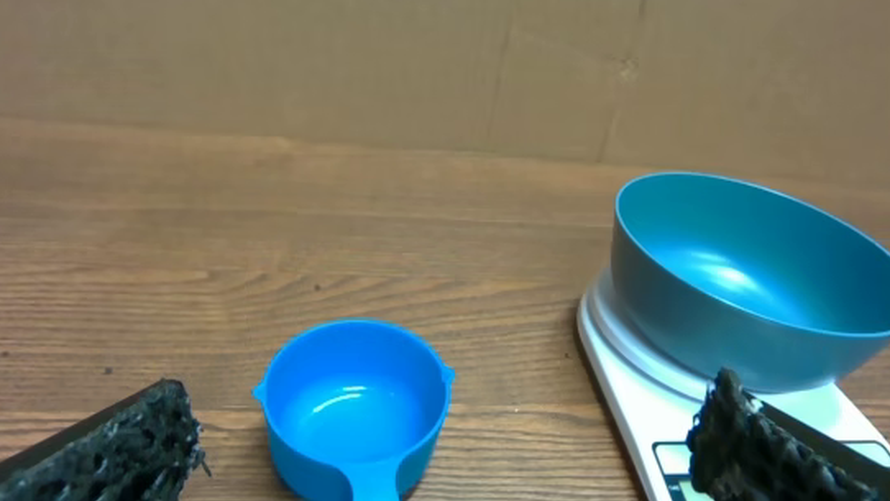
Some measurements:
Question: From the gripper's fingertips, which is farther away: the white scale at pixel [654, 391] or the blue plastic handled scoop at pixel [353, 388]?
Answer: the white scale

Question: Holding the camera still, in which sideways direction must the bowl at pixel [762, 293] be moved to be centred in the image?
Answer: left

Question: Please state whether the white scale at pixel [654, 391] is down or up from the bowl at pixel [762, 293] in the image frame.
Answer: down

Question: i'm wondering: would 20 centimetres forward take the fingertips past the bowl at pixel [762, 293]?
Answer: no

